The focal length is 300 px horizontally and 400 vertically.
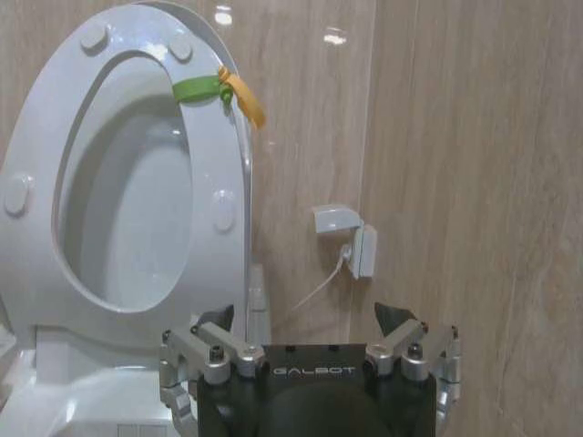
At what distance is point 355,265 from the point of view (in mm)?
739

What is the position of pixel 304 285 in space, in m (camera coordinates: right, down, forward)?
(0.032, 0.138, 0.875)

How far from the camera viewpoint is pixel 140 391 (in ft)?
1.651

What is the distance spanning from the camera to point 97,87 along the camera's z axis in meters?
0.435

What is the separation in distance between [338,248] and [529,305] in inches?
22.33

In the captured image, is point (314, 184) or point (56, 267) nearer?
point (56, 267)

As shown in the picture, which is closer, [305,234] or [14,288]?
[14,288]

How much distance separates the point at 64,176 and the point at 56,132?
48 millimetres

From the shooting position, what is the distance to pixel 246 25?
0.777m

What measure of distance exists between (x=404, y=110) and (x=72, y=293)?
648mm

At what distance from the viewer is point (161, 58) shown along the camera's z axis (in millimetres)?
435

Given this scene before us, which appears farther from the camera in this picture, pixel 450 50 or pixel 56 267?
pixel 450 50

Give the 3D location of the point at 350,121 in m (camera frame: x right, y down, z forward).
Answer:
(0.159, -0.216, 0.834)

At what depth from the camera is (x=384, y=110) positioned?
72.0cm

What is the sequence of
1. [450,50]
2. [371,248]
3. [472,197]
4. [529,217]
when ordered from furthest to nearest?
1. [371,248]
2. [450,50]
3. [472,197]
4. [529,217]

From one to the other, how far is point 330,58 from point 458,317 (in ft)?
1.974

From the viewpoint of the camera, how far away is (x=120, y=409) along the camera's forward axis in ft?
1.597

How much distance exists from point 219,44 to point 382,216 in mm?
451

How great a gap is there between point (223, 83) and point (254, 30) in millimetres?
423

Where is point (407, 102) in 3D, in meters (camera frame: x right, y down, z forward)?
(0.236, -0.188, 0.610)

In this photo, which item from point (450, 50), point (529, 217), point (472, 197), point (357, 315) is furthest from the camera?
point (357, 315)

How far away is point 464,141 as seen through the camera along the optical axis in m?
0.436

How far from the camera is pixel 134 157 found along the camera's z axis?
521 mm
